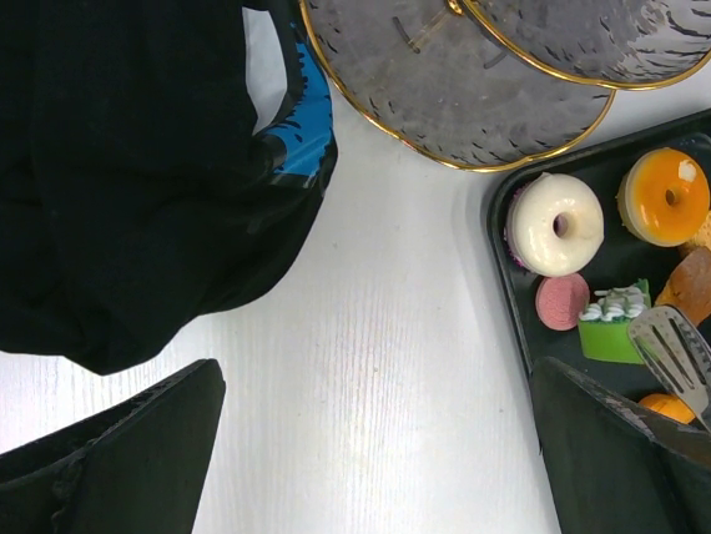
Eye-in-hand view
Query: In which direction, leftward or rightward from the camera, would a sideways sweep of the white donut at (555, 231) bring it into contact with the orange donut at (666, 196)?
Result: rightward
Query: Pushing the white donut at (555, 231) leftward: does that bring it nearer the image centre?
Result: yes
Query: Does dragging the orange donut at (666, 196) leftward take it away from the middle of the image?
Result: no
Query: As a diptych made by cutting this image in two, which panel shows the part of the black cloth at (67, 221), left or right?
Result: left
